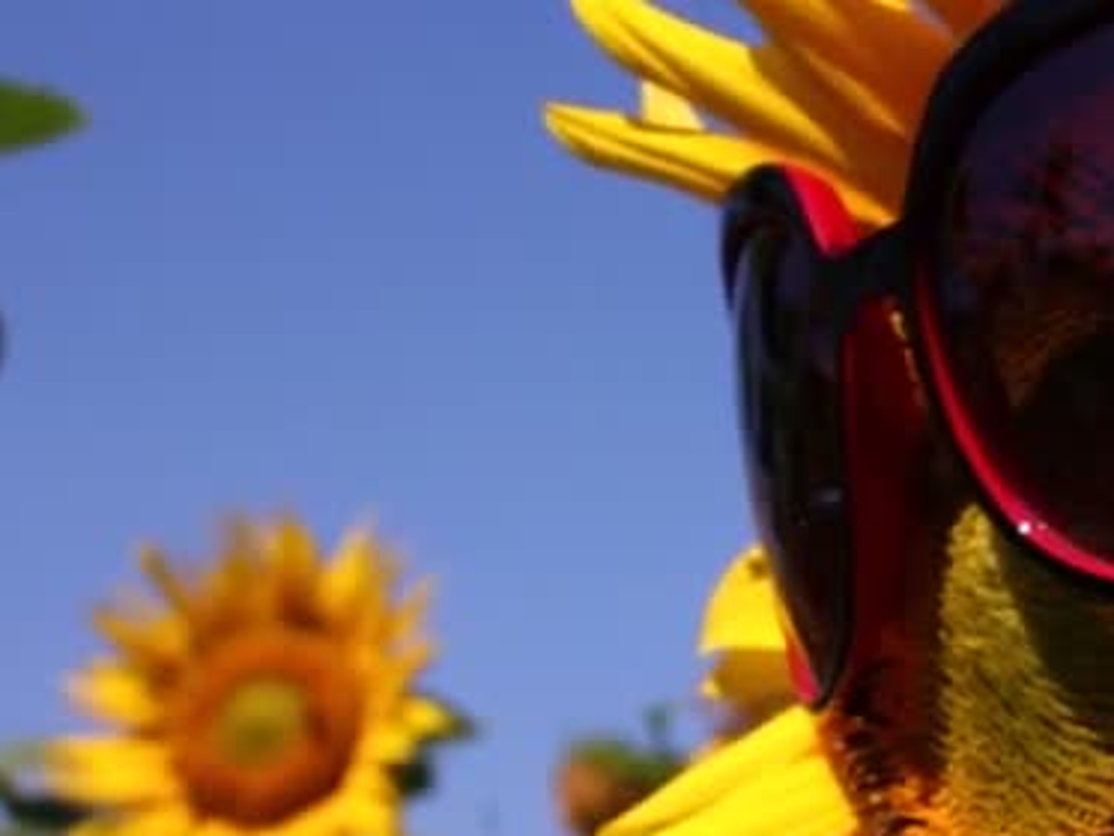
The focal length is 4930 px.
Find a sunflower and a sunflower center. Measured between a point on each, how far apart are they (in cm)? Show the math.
Sunflower: at (249, 721), depth ≈ 233.4 cm
Sunflower center: at (267, 727), depth ≈ 232.6 cm
Offset in the image plane ≈ 1.0 cm
Depth offset = 233.4 - 232.6 = 0.8 cm
Straight-line distance = √(offset in the image plane² + depth offset²) = √(1.0² + 0.8²) = 1.3 cm
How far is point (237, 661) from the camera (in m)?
2.405
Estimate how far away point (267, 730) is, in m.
2.323
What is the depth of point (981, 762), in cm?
132.3
